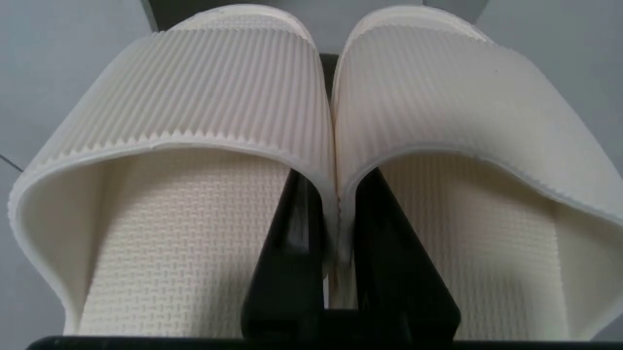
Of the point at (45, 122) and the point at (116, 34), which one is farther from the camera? the point at (45, 122)
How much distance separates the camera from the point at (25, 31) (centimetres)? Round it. roughly 25 centimetres
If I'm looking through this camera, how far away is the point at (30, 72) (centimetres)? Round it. roughly 28 centimetres
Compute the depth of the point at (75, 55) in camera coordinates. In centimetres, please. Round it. roughly 26 centimetres
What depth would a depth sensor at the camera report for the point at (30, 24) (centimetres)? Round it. roughly 24 centimetres
